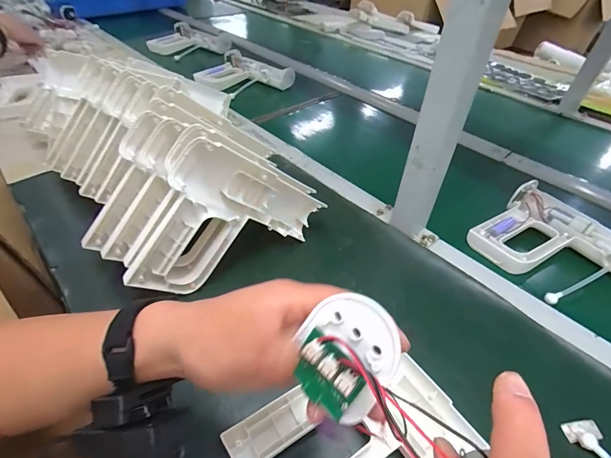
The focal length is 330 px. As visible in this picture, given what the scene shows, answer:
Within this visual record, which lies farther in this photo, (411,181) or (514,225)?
(514,225)

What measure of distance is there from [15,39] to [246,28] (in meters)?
1.105

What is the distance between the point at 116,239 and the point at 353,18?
54.74 inches

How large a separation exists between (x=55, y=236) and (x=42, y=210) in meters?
0.057

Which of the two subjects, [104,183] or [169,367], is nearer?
[169,367]

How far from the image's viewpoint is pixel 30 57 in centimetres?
90.6

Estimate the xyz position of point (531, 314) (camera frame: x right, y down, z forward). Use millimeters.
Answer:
(274, 104, 401)

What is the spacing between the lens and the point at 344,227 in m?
0.484

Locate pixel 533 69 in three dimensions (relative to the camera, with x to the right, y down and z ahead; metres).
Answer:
(0.797, -0.557, 1.157)

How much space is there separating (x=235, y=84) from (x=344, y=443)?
0.861 meters

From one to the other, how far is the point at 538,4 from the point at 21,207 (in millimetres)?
2865

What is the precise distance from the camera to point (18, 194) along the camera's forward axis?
544 mm

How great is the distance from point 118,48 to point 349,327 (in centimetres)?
127.4

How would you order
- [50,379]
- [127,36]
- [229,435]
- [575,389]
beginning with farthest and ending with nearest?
[127,36] > [575,389] > [229,435] > [50,379]

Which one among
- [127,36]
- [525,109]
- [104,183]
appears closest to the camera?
[104,183]

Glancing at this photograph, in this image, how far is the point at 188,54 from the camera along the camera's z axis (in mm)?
1071

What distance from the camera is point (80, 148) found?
1.663 ft

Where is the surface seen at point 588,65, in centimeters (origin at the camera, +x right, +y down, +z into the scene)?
(66.9, -38.5, 78.3)

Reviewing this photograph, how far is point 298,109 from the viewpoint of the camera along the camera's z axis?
844 millimetres

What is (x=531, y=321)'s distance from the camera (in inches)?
15.62

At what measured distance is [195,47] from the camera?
1.097 meters

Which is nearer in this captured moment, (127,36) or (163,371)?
(163,371)

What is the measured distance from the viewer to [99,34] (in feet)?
3.583
